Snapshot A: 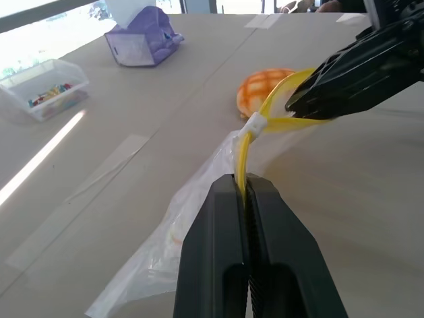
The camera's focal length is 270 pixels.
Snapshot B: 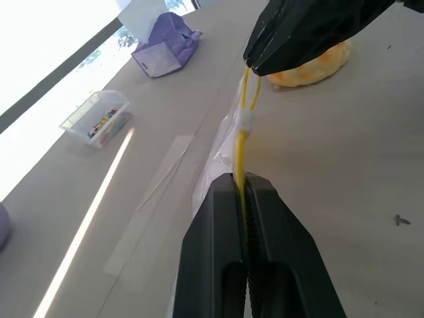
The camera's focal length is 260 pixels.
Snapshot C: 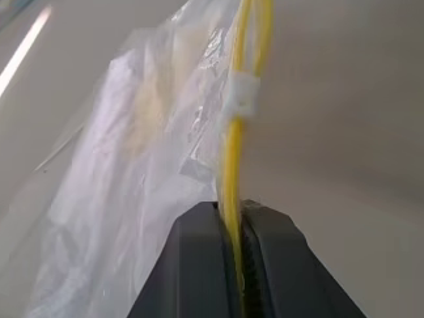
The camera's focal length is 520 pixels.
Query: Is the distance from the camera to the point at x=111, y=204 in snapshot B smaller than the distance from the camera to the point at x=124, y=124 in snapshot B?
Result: Yes.
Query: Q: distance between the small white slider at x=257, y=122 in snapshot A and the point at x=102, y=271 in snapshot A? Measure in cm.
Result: 16.3
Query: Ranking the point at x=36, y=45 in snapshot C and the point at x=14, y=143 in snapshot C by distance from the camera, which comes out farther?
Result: point at x=36, y=45 in snapshot C
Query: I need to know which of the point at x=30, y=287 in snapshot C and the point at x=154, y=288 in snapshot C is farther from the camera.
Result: point at x=30, y=287 in snapshot C
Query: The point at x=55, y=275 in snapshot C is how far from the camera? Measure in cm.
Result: 21.6
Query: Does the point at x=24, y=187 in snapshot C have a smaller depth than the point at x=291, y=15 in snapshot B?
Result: No.
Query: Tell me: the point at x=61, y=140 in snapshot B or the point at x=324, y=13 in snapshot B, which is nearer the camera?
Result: point at x=324, y=13 in snapshot B
